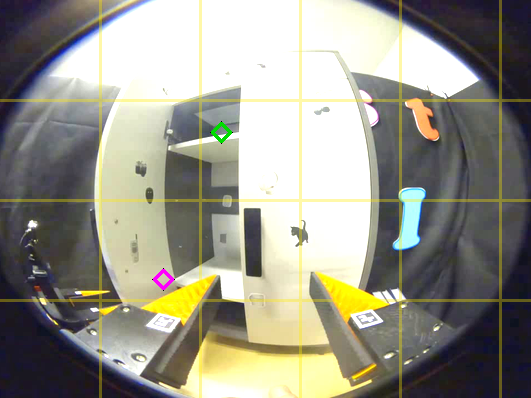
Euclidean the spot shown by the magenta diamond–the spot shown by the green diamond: 65 cm.
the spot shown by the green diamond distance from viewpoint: 67 cm.
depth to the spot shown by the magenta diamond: 40 cm.
